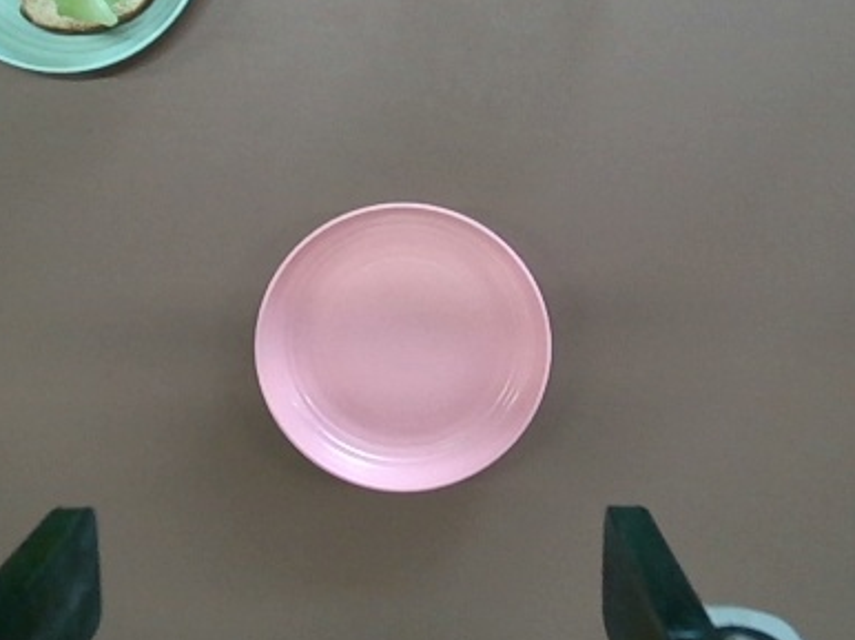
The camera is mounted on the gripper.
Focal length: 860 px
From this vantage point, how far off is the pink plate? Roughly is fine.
597 mm.
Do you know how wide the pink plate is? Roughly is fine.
198 mm.
